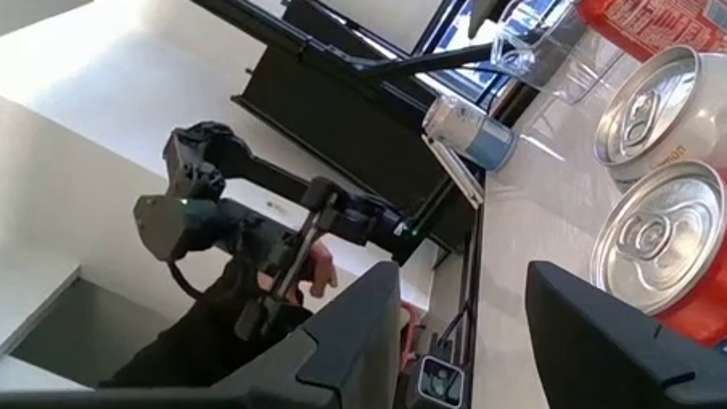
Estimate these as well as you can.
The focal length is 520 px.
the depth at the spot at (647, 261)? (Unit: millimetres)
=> 154 mm, roughly.
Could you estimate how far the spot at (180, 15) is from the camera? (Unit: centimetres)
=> 341.9 cm or so.
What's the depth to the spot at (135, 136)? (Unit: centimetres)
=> Estimated at 303.8 cm.
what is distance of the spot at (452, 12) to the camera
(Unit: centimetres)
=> Close to 333.2 cm.
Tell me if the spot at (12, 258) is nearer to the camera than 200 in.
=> Yes.
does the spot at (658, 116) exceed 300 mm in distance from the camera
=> No.
